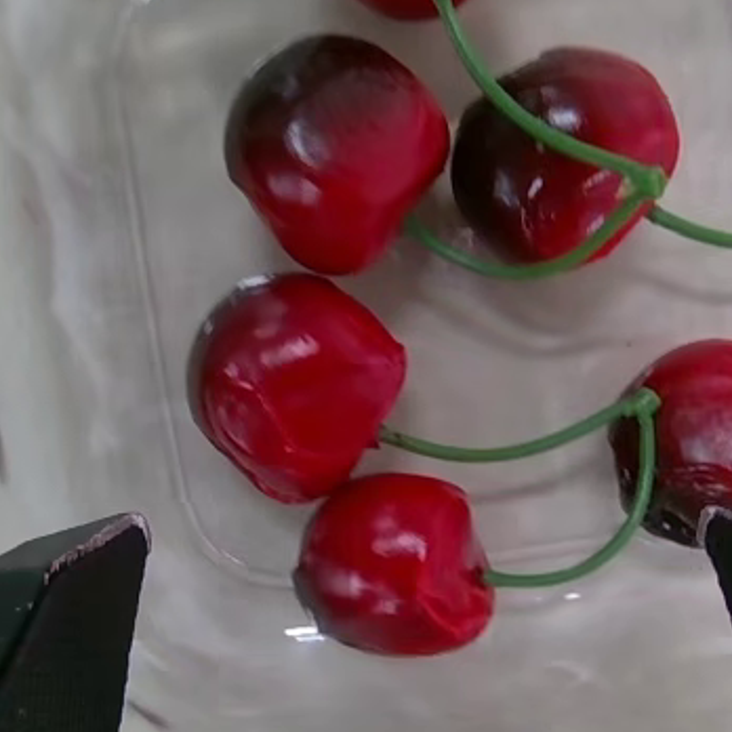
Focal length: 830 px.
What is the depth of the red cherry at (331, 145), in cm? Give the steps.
Real span ≈ 2.7 cm
Endpoints: (270, 223), (398, 62)
Span in the image = √((398 - 270)² + (223 - 62)²) = 206 px
Distance = focal length × real span / span in the image = 830 × 2.7 / 206 = 10.9 cm
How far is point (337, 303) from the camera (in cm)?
11.7
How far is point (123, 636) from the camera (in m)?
0.093
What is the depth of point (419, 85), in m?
0.111
